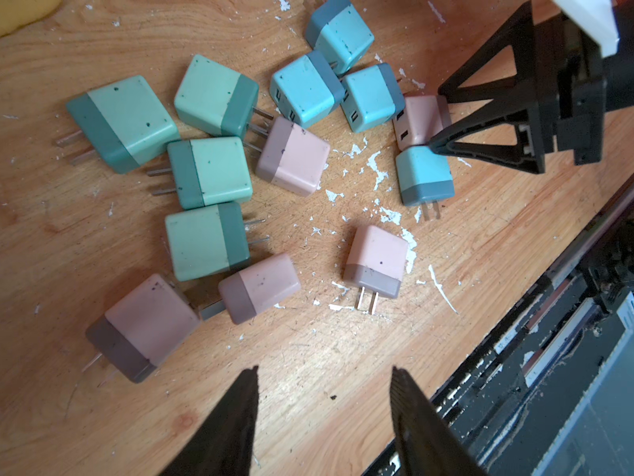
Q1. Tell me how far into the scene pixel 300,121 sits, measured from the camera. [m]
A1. Around 0.200 m

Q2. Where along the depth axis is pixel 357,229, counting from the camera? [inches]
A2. Around 8.7 in

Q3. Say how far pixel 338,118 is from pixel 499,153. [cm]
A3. Around 13.5 cm

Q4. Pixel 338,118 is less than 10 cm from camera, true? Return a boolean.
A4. False

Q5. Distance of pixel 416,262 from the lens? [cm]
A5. Around 24.5 cm

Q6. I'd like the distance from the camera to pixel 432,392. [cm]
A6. Around 23.8 cm

